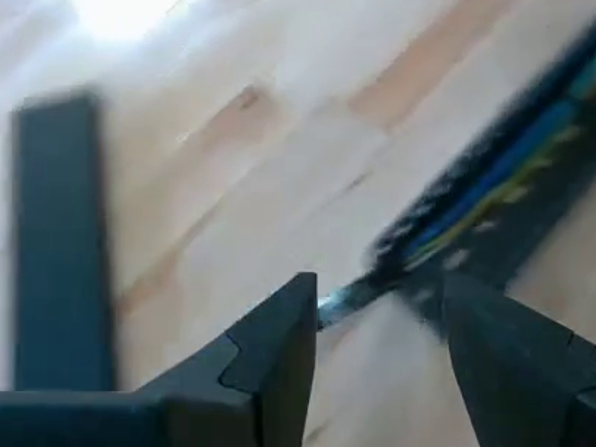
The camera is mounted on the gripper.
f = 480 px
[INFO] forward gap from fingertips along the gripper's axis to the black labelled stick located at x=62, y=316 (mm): 108
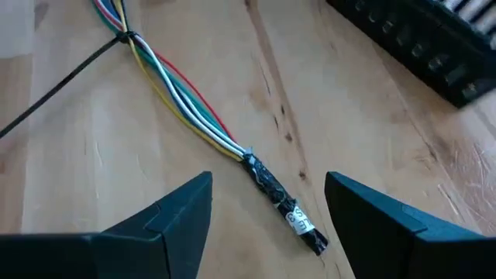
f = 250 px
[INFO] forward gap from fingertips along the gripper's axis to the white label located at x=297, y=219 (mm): 23
